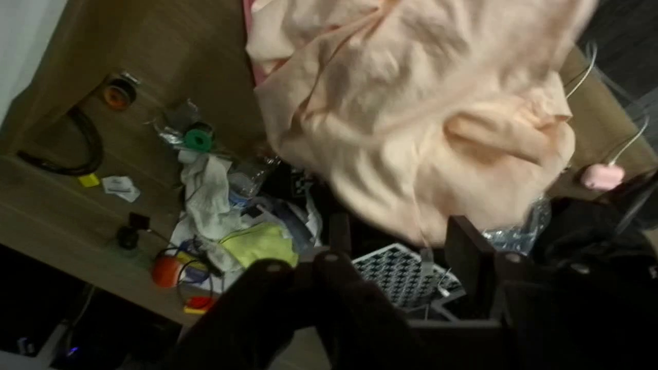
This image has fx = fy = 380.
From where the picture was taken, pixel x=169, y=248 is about 93.6 cm away.
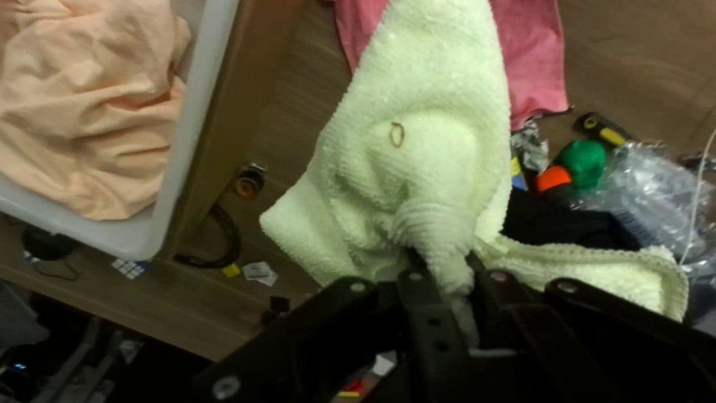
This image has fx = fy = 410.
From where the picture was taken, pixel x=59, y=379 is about 228.2 cm away.
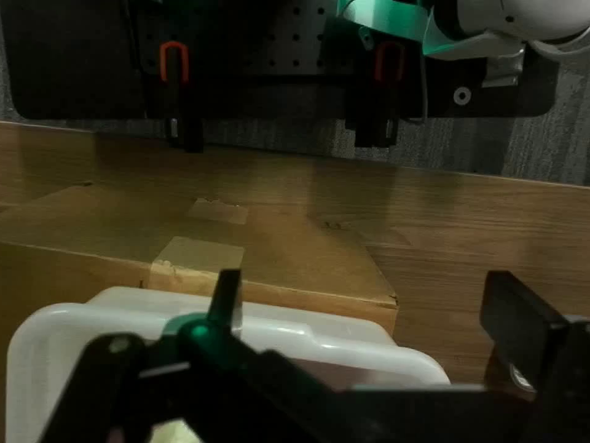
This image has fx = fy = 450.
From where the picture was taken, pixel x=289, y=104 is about 52.0 cm away.
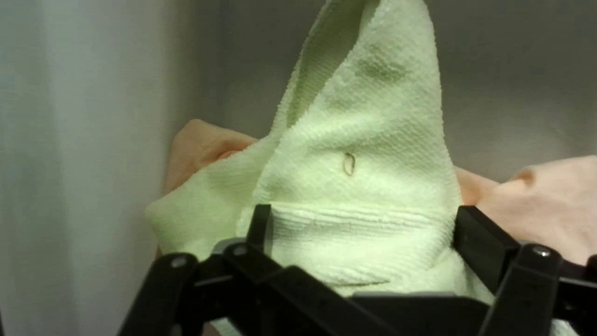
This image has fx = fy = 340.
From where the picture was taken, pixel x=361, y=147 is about 14.6 cm away.
